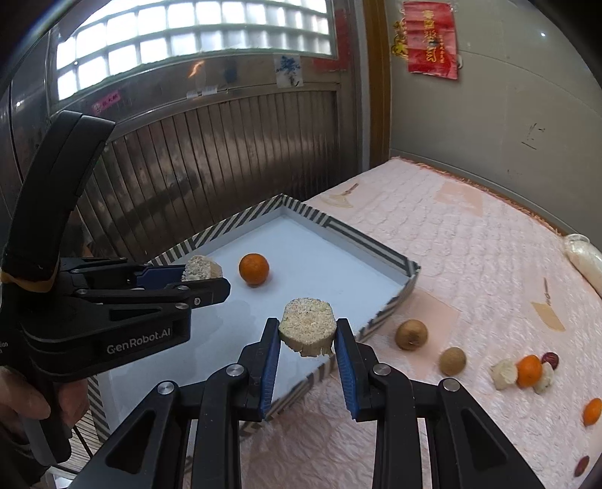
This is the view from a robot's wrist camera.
Q: Is the spot at pixel (335,463) nearer to the point the photo was taken from than the pink quilt at pixel (470,241)?
[a] Yes [b] No
A: a
Q: i need the depth for the spot at pixel (240,456)
[a] 0.126m [b] 0.256m [c] 0.180m
A: a
Q: depth of the spot at pixel (318,144) relative to the spot at pixel (261,348), how much more
[a] 0.275m [b] 0.449m
A: b
